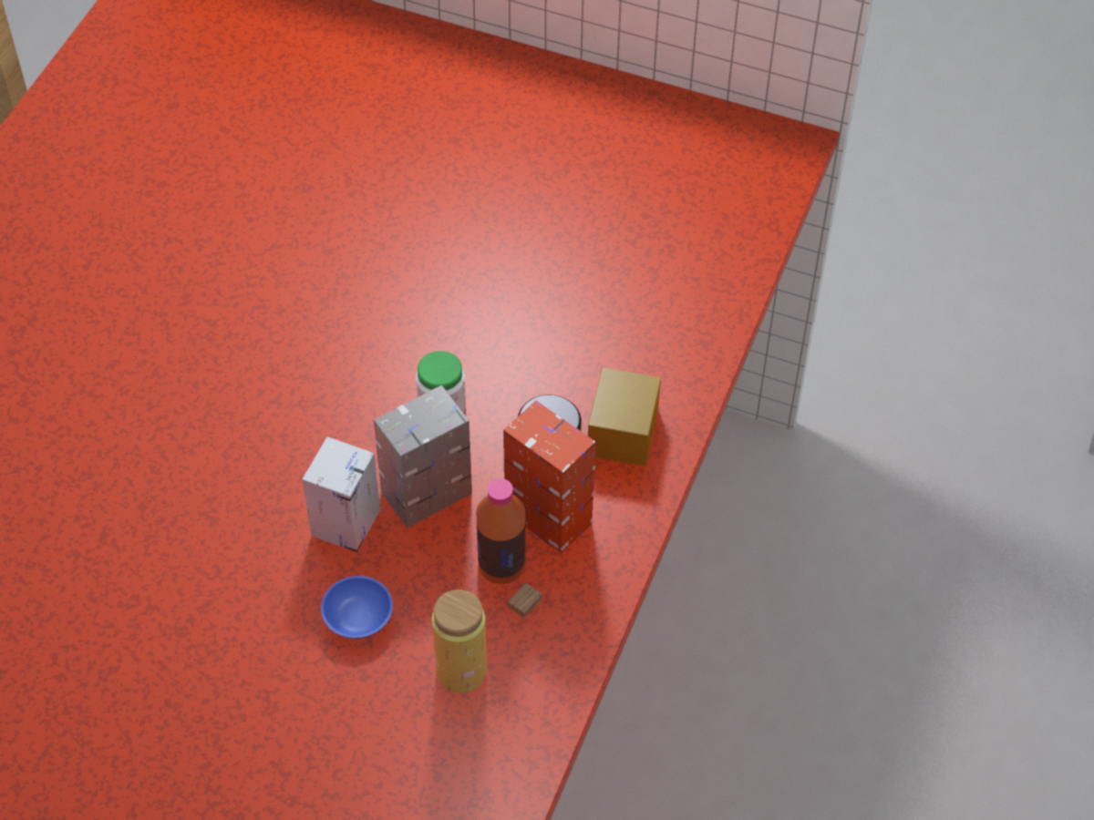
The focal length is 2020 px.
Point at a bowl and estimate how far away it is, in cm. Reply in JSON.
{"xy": [356, 607], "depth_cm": 250.8}
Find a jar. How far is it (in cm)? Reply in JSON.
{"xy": [459, 641], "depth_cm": 233.6}
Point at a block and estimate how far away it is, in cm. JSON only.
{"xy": [524, 600], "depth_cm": 250.2}
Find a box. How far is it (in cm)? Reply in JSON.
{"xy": [424, 456], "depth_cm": 248.2}
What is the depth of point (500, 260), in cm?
285.0
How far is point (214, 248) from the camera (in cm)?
286.0
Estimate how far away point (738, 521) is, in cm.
349.6
